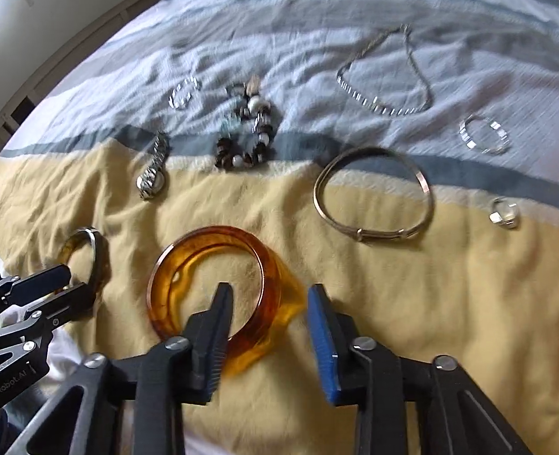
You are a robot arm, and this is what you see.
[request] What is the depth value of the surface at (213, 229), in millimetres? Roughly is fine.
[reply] approx. 151 mm
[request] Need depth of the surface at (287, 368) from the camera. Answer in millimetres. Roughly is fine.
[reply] approx. 108 mm
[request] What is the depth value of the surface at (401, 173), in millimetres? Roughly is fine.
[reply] approx. 154 mm
